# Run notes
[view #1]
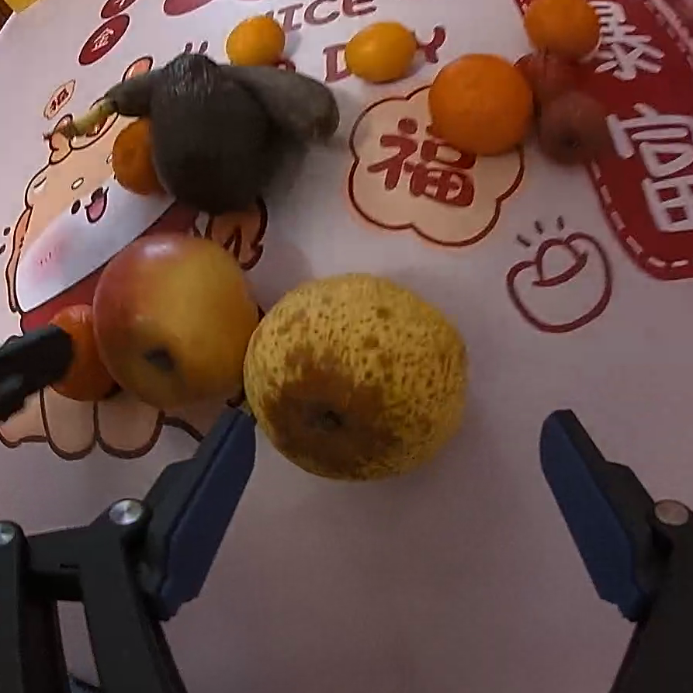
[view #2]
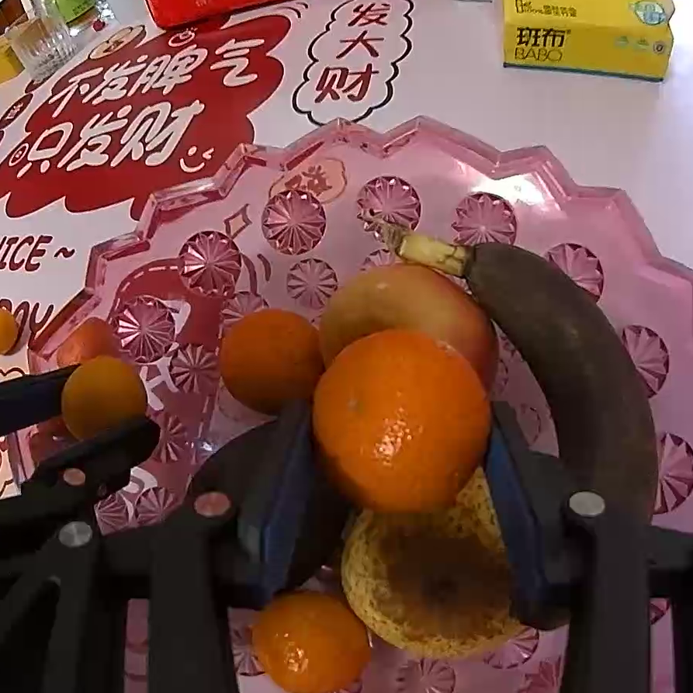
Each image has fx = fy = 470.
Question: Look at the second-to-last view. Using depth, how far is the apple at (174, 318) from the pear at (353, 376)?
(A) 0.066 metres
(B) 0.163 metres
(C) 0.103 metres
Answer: (A) 0.066 metres

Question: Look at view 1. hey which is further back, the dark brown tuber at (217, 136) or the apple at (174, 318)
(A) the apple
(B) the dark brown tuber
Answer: (B) the dark brown tuber

